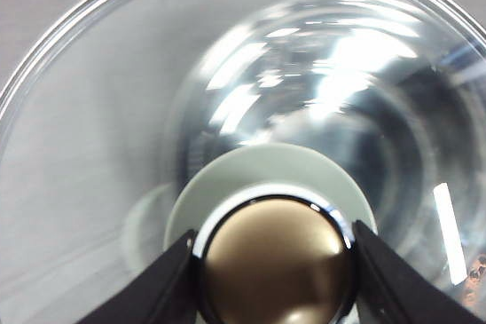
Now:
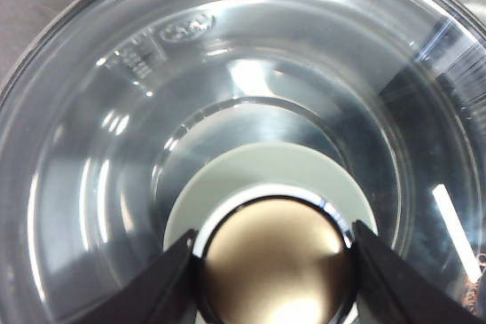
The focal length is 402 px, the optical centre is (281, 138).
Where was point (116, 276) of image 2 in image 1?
hidden
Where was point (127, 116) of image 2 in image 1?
[256, 95]
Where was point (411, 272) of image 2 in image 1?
on the gripper
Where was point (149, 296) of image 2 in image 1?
on the gripper
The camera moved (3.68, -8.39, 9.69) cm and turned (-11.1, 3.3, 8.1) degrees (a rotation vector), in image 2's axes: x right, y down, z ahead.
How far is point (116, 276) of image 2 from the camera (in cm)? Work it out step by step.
In image 1: hidden, so can't triangulate
Depth by eye: about 23.2 cm
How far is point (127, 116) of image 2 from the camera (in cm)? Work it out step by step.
In image 1: (256, 95)
Lens distortion: small
With the camera's turn undone = (256, 95) rotated by (11.1, -3.3, -8.1) degrees = (219, 19)
Parallax in y = 19 - 116 = -97 px
Pixels from centre = 19 - 138 = -119 px
Depth = (focal length * move down - pixels from centre * move ahead) / parallax = (402 * (-8.39) - (-119) * 9.69) / (-97) = (-3372.78 - (-1153.11)) / (-97) = -2219.67 / (-97) = 22.9 cm
